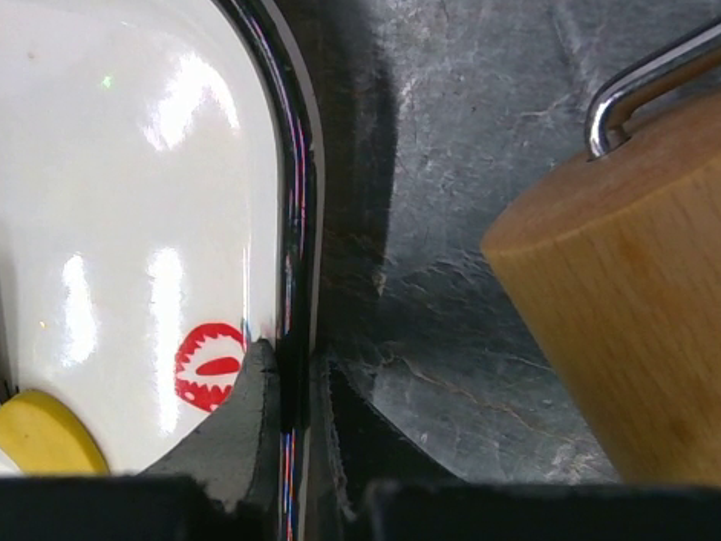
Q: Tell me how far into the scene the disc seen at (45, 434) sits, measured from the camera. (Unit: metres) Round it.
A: Estimated at 0.20 m.
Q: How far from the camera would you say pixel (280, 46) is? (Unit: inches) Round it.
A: I'd estimate 4 in.
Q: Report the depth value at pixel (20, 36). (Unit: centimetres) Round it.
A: The depth is 15 cm.
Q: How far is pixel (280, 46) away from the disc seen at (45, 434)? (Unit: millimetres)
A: 156 mm or so.
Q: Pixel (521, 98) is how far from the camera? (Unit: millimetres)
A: It's roughly 108 mm from the lens.
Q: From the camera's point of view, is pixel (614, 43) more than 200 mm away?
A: no
